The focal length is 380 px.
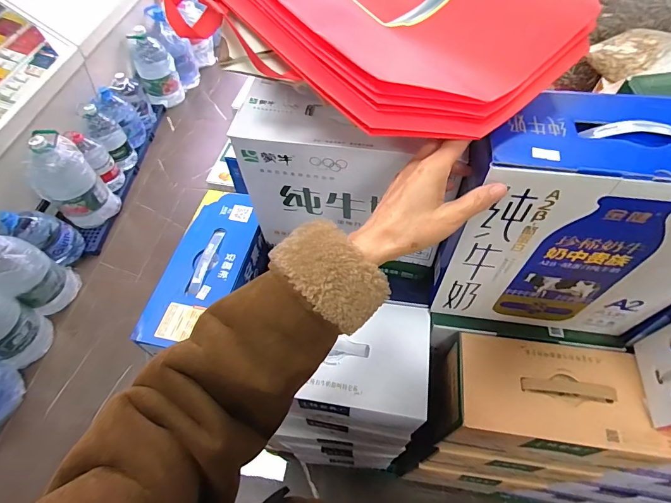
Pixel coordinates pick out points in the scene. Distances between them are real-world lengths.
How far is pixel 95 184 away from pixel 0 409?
932 mm

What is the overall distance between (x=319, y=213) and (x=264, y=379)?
268 mm

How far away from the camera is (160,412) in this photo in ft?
0.949

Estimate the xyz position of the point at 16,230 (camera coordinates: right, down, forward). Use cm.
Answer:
(-124.8, -8.0, 148.1)

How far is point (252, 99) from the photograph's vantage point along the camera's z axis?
454 mm

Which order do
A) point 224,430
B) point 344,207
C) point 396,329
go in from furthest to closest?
point 396,329
point 344,207
point 224,430

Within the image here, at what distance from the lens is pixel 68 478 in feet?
0.859

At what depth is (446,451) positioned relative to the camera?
658 millimetres

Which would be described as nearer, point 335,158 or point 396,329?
point 335,158

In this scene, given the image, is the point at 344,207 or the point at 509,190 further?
the point at 344,207

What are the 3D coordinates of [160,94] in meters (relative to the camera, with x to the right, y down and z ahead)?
(-1.017, -0.913, 2.207)

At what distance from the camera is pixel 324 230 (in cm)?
31.3

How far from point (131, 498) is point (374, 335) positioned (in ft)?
1.228

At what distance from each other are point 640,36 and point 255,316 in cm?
95.6

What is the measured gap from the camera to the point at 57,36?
1.616 metres

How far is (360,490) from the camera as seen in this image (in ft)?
4.036

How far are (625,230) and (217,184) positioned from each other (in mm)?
1003

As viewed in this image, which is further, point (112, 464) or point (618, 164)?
point (618, 164)

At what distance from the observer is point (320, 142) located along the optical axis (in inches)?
16.28

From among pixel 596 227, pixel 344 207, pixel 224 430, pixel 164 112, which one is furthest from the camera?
pixel 164 112

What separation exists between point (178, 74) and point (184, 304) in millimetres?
2136

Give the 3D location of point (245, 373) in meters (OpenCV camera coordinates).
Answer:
(-0.071, 0.096, 0.300)

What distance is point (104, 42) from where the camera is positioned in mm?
1836
